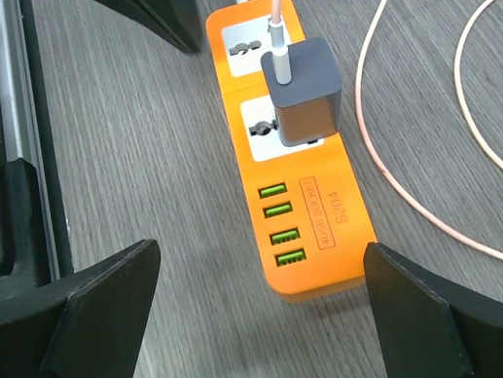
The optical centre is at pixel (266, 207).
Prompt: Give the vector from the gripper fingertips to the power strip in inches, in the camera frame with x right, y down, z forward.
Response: (0.8, -0.5, 0.4)

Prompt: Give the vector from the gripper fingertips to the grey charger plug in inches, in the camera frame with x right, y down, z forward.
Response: (0.7, -2.3, -0.1)

